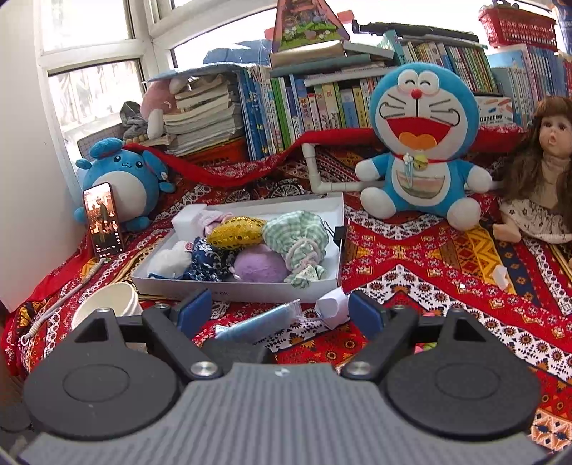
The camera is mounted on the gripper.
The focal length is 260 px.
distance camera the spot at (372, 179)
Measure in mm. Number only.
416
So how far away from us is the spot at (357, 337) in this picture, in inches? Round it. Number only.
9
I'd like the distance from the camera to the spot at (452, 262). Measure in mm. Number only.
280
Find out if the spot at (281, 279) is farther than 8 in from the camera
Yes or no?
Yes.
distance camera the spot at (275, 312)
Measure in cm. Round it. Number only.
24
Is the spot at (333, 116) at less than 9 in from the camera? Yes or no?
No.
